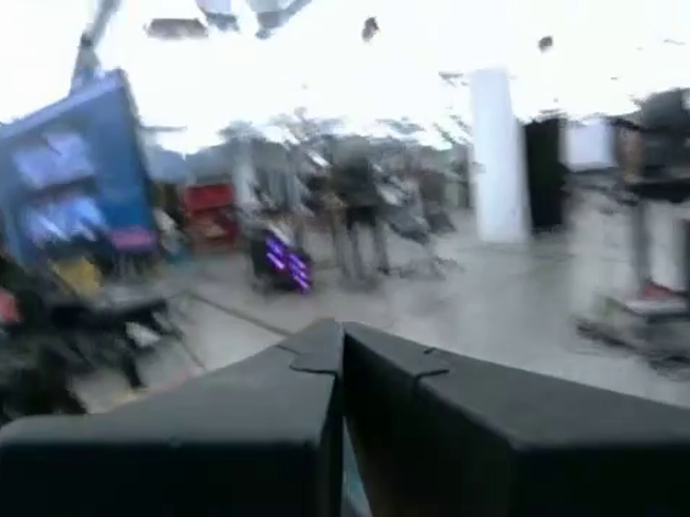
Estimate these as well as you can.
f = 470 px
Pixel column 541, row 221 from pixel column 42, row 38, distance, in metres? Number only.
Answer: 5.58
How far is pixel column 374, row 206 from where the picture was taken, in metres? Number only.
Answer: 5.20
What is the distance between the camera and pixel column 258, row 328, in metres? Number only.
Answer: 4.01
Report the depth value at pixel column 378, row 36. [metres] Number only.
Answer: 4.98
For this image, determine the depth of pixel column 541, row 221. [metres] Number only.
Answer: 5.81
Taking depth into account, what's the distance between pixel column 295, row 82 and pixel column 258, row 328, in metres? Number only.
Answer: 2.69
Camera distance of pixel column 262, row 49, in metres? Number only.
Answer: 4.79
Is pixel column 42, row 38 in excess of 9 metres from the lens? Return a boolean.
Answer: false
